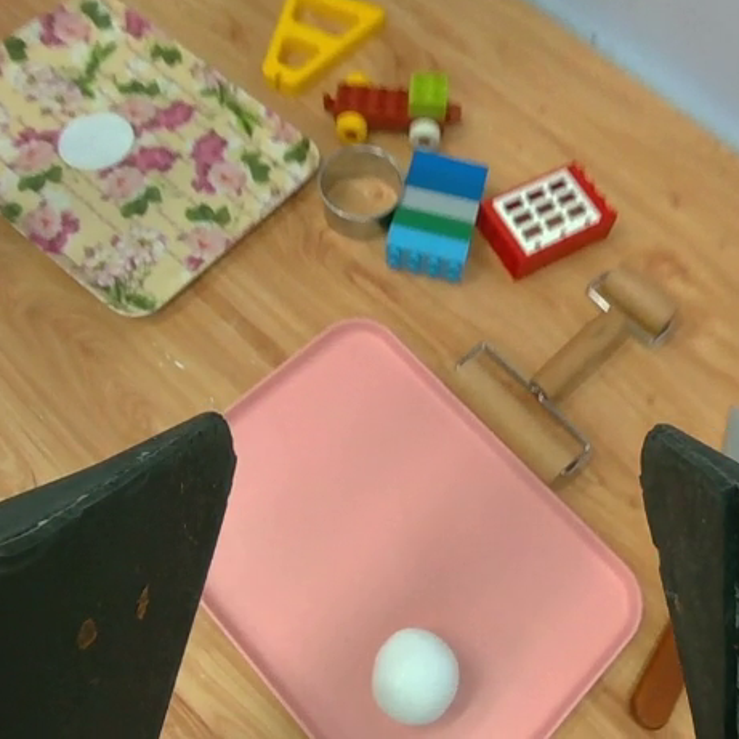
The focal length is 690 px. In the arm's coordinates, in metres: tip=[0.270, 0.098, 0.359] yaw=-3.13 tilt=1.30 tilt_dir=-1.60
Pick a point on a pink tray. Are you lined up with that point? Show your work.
Pink tray: pixel (395, 526)
Spot straight below the gripper: (396, 587)
Error right in the image ~ -0.003 m
Error up in the image ~ 0.040 m
Image right, in the arm's axes = (cos(yaw), sin(yaw)) = (cos(-3.13), sin(-3.13)) = (-1.000, -0.012)
Image up, in the arm's axes = (-sin(yaw), cos(yaw)) = (0.012, -1.000)
Move = error right * image right + error up * image up = -0.003 * (-1.000, -0.012) + 0.040 * (0.012, -1.000) = (0.003, -0.040) m
Target = tip + move = (0.270, 0.098) + (0.003, -0.040) = (0.273, 0.058) m
Length of the move = sqrt(0.003**2 + (-0.040)**2) = 0.040 m
Lined up (within 0.02 m)? 0.040 >= 0.02, so no
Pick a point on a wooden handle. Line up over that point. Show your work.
Wooden handle: pixel (597, 339)
Spot straight below the gripper: (396, 587)
Error right in the image ~ 0.148 m
Error up in the image ~ 0.182 m
Image right, in the arm's axes = (cos(yaw), sin(yaw)) = (cos(-3.13), sin(-3.13)) = (-1.000, -0.012)
Image up, in the arm's axes = (-sin(yaw), cos(yaw)) = (0.012, -1.000)
Move = error right * image right + error up * image up = 0.148 * (-1.000, -0.012) + 0.182 * (0.012, -1.000) = (-0.146, -0.184) m
Target = tip + move = (0.270, 0.098) + (-0.146, -0.184) = (0.124, -0.086) m
Length of the move = sqrt((-0.146)**2 + (-0.184)**2) = 0.235 m
Lined up before moving (within 0.02 m)? 0.235 >= 0.02, so no
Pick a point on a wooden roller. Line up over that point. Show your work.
Wooden roller: pixel (640, 310)
Spot straight below the gripper: (396, 587)
Error right in the image ~ 0.185 m
Error up in the image ~ 0.208 m
Image right, in the arm's axes = (cos(yaw), sin(yaw)) = (cos(-3.13), sin(-3.13)) = (-1.000, -0.012)
Image up, in the arm's axes = (-sin(yaw), cos(yaw)) = (0.012, -1.000)
Move = error right * image right + error up * image up = 0.185 * (-1.000, -0.012) + 0.208 * (0.012, -1.000) = (-0.183, -0.210) m
Target = tip + move = (0.270, 0.098) + (-0.183, -0.210) = (0.087, -0.112) m
Length of the move = sqrt((-0.183)**2 + (-0.210)**2) = 0.279 m
Lined up before moving (within 0.02 m)? 0.279 >= 0.02, so no
